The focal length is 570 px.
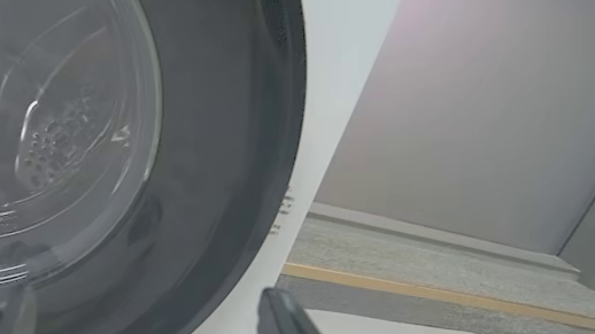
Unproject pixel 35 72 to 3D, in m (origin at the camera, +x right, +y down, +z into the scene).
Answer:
(-0.181, -0.068, 0.375)

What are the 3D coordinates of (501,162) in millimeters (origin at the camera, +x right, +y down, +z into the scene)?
(539, -4, 1701)

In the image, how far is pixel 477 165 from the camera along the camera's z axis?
1682mm

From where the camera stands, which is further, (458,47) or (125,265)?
(458,47)

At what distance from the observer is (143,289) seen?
16.40 inches

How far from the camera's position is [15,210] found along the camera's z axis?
406 millimetres

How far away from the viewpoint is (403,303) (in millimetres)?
1423

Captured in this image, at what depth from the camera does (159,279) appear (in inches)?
16.43

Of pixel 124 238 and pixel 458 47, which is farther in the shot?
pixel 458 47

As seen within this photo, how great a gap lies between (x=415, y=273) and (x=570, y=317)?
42.5 cm

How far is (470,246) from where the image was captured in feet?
5.727

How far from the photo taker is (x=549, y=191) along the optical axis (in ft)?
5.889

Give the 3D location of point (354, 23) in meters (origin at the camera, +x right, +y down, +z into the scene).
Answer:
(0.037, -0.101, 0.436)

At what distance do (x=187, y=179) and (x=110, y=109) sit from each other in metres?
0.074

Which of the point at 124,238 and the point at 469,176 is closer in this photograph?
the point at 124,238

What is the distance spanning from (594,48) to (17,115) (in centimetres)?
160.8

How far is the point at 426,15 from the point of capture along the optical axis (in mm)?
1472

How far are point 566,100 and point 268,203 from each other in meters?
1.482

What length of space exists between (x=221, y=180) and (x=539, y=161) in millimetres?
1514

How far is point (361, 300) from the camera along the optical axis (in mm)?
1424

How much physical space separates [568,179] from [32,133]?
5.567 ft
